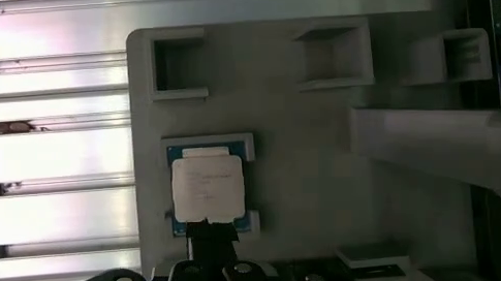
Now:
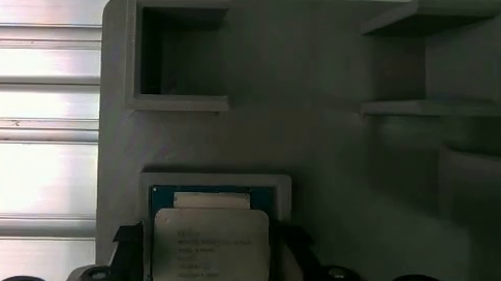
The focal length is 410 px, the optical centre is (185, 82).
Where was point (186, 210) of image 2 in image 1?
[190, 159]
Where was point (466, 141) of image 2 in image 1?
[365, 102]
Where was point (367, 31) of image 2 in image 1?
[294, 38]
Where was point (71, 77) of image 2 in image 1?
[106, 85]
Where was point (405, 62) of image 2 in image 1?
[321, 55]
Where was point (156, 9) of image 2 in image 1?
[161, 41]
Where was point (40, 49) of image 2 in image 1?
[86, 68]
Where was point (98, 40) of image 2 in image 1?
[123, 60]
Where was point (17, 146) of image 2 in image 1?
[78, 132]
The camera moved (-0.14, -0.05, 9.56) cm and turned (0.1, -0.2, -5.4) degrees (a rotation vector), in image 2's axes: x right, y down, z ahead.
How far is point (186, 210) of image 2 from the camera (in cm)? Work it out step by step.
Match in image 1: (190, 159)
Lens distortion: small
Without the rotation = (190, 159) rotated by (-0.1, 0.2, 5.4) degrees = (184, 160)
Disparity in y = 160 - 210 = -50 px
Pixels from centre = 160 - 82 = 78 px
Depth = (focal length · move down - pixels from centre · move ahead) / disparity = (410 · (-0.05) - 78 · 9.56) / (-50) = (-20.5 - 745.68) / (-50) = -766.18 / (-50) = 15.3 cm
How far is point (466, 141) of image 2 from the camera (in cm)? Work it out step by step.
Match in image 1: (365, 102)
Lens distortion: small
Without the rotation = (365, 102) rotated by (-0.1, 0.2, 5.4) degrees = (364, 120)
Disparity in x = 364 - 466 = -102 px
Pixels from centre = 364 - 185 = 179 px
Depth = (focal length · move right - pixels from centre · move ahead) / disparity = (410 · (-0.14) - 179 · 9.56) / (-102) = (-57.4 - 1711.24) / (-102) = -1768.64 / (-102) = 17.3 cm
